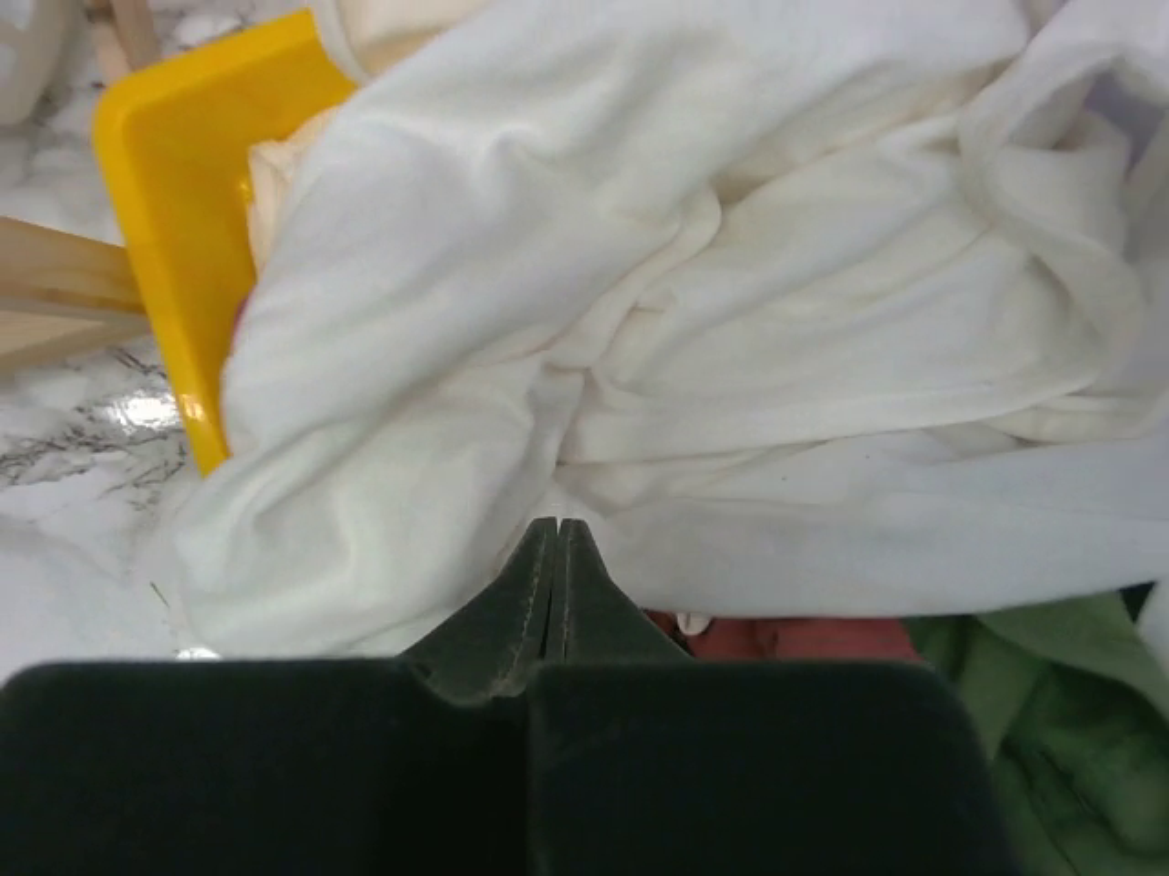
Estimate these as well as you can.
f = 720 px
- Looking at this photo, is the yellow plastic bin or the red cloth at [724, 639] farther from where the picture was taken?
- I think the yellow plastic bin.
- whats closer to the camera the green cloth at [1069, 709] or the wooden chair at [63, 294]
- It's the green cloth.
